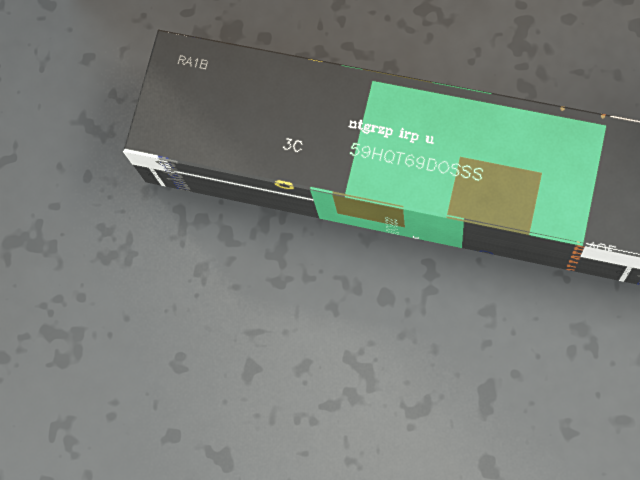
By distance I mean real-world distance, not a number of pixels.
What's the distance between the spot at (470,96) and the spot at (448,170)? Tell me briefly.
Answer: Just about 1.0 in.
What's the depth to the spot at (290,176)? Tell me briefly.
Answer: Roughly 16.2 in from the viewpoint.
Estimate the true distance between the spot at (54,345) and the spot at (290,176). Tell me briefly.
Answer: That's roughly 4.1 in.
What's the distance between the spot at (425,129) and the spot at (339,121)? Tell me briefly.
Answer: It's about 1.1 in.
